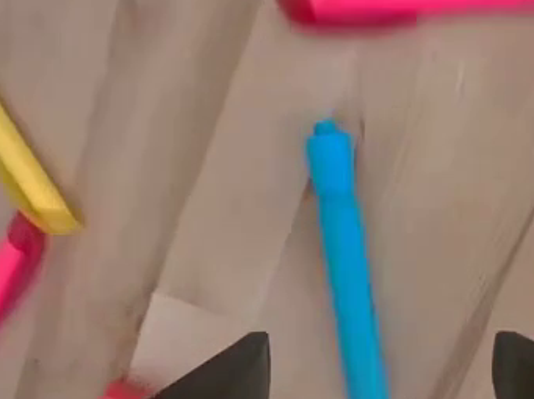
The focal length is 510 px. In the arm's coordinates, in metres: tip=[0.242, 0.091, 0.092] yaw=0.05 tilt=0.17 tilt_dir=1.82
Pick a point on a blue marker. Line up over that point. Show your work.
Blue marker: at (349, 280)
Spot straight below the gripper: (371, 268)
Offset right in the picture ~ -0.009 m
Offset up in the picture ~ -0.005 m
Picture right, in the arm's axes = (cos(yaw), sin(yaw)) = (cos(0.05), sin(0.05)) = (0.999, 0.050)
Picture up, in the arm's axes = (-sin(yaw), cos(yaw)) = (-0.050, 0.999)
Move = offset right * picture right + offset up * picture up = -0.009 * (0.999, 0.050) + (-0.005) * (-0.050, 0.999) = (-0.009, -0.005) m
Target = tip + move = (0.242, 0.091) + (-0.009, -0.005) = (0.233, 0.086) m
Length of the move = sqrt((-0.009)**2 + (-0.005)**2) = 0.010 m
Lined up already (within 0.02 m)? 0.010 < 0.02, so yes
